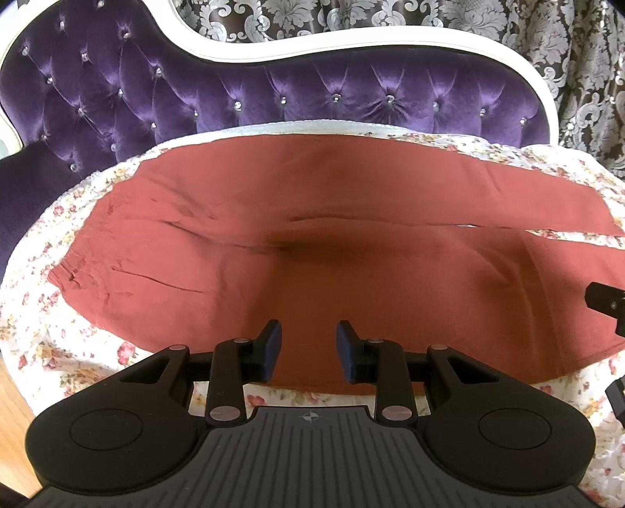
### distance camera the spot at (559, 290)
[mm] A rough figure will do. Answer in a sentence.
The spot at (559, 290) sits about 228 millimetres away.

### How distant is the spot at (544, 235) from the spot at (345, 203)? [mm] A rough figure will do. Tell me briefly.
Around 275 millimetres, point to point.

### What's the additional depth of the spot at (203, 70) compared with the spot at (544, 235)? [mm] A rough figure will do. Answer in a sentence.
My estimate is 172 millimetres.

